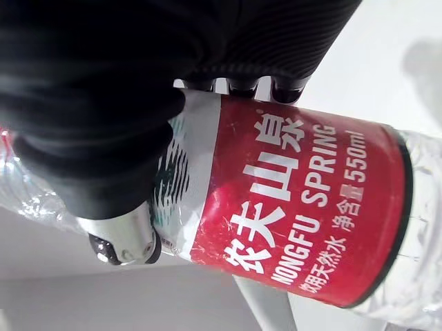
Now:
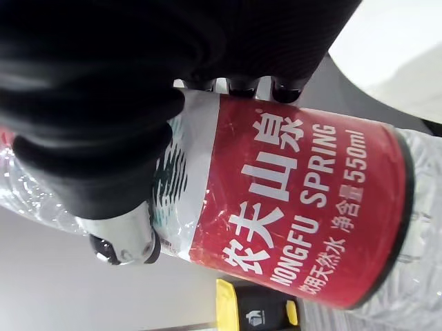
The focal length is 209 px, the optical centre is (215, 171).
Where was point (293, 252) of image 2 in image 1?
moved
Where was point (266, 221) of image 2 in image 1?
moved
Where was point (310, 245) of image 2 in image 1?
moved
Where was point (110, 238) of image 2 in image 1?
on the gripper
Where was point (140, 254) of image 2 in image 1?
on the gripper
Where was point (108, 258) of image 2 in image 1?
on the gripper
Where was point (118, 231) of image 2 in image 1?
on the gripper
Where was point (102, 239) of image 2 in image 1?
on the gripper
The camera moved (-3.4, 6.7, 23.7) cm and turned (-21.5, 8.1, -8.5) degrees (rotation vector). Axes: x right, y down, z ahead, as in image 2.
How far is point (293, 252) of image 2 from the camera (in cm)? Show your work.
Match in image 1: it moved, so can't triangulate
Estimated depth ~ 7.7 cm
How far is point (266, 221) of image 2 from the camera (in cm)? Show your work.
Match in image 1: it moved, so can't triangulate
Estimated depth ~ 7.6 cm
